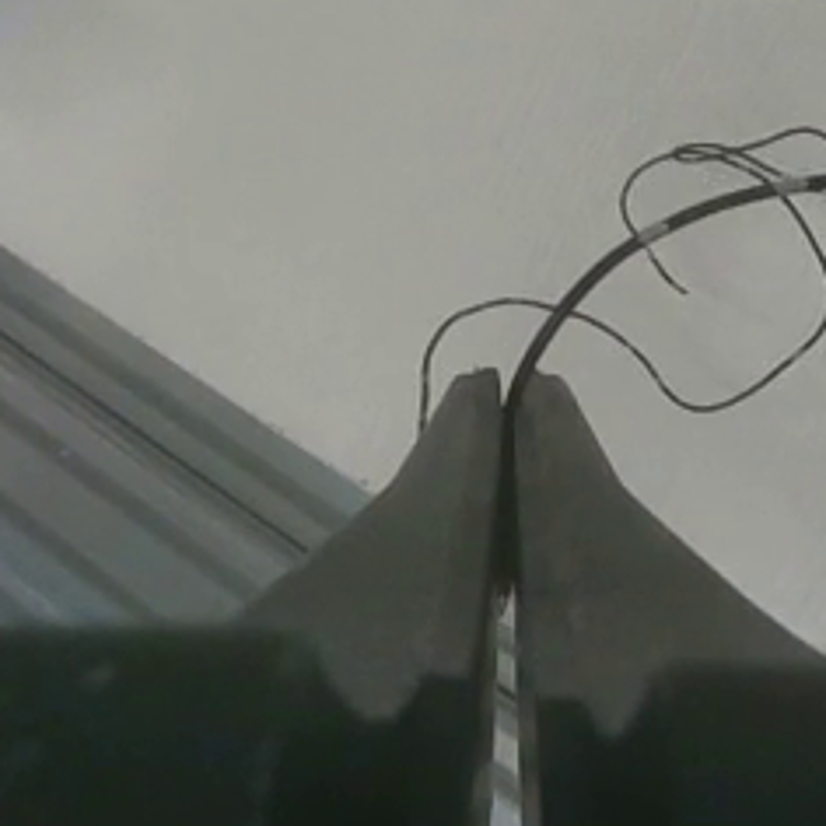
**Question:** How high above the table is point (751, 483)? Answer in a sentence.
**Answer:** Its height is 0 millimetres.

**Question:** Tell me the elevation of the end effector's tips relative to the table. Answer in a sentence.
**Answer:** The tips are 269 millimetres up.

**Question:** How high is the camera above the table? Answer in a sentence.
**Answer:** The camera is at 408 millimetres.

